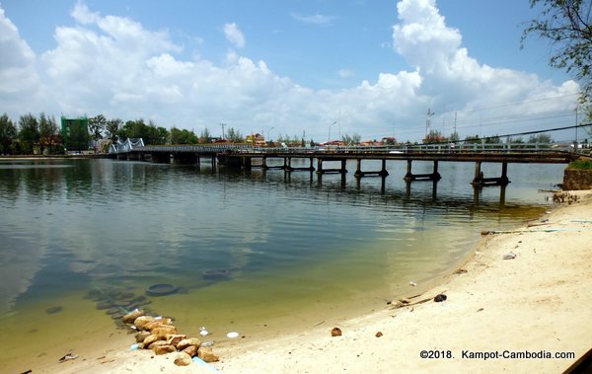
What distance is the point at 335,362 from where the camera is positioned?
20.0ft

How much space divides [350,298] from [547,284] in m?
4.57

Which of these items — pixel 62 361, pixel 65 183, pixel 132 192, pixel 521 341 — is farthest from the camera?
pixel 65 183

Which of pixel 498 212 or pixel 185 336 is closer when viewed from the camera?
pixel 185 336

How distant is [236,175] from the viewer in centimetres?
6562

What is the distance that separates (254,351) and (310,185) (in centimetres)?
4108

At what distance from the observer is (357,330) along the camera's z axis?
7598mm

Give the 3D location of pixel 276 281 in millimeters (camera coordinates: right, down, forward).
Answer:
(-591, 2908, 11891)

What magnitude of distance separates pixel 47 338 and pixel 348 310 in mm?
6670

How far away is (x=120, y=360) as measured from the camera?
6715 millimetres

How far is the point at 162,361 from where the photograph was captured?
254 inches

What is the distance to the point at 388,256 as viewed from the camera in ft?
48.7

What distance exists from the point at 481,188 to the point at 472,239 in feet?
91.4

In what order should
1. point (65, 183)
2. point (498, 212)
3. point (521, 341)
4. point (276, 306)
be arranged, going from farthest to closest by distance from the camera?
point (65, 183) > point (498, 212) > point (276, 306) > point (521, 341)

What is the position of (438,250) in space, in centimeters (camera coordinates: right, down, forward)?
(577, 256, 1568)

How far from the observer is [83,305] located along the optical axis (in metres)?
10.0

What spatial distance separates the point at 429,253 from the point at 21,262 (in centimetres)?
1517

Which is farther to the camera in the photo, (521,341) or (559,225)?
(559,225)

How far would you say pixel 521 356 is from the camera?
5.44 m

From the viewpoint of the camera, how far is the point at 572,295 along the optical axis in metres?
7.59

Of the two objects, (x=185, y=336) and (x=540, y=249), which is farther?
(x=540, y=249)

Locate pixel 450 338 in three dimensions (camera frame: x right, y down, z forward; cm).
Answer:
(256, 252, 643)

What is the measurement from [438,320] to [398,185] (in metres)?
42.6
